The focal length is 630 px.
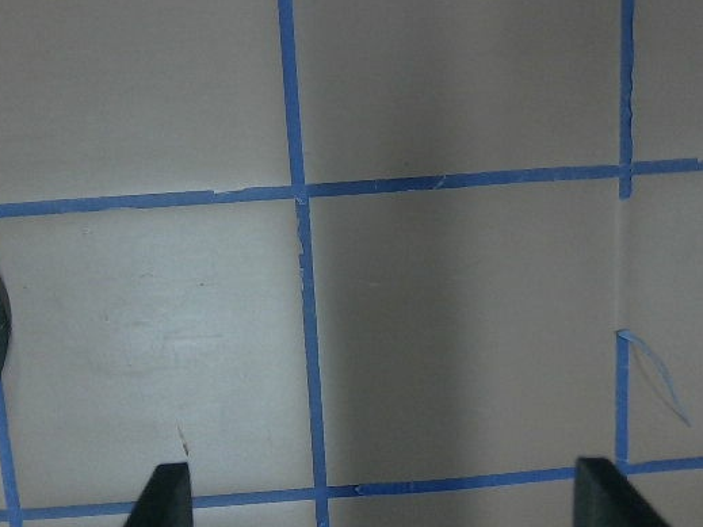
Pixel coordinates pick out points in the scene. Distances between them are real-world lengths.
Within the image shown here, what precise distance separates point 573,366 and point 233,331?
0.263 metres

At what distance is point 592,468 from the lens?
0.140 metres

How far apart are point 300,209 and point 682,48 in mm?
301

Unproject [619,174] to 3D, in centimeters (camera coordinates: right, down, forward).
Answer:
(19.9, -6.6, 46.9)

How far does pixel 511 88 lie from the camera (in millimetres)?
452

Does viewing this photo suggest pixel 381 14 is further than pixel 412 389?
No

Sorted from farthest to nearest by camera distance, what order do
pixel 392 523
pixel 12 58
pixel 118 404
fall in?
pixel 392 523 > pixel 118 404 > pixel 12 58

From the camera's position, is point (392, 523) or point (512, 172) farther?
point (392, 523)

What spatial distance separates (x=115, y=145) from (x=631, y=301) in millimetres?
402

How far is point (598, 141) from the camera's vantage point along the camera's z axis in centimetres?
46.3

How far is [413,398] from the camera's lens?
0.491 metres

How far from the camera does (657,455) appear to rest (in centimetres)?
51.3

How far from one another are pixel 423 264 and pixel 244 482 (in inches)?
8.69

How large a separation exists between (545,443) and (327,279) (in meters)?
0.218

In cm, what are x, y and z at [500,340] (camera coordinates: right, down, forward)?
(11.4, 5.9, 48.6)

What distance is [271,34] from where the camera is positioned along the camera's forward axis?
0.435 metres

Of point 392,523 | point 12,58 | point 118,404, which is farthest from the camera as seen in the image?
point 392,523

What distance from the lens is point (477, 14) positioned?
441mm

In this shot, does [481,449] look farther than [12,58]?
Yes

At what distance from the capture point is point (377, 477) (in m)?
0.500

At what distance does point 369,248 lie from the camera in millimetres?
467

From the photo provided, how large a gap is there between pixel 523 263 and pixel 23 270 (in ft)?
1.217

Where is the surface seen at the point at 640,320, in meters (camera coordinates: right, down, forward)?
(0.222, 0.044, 0.491)
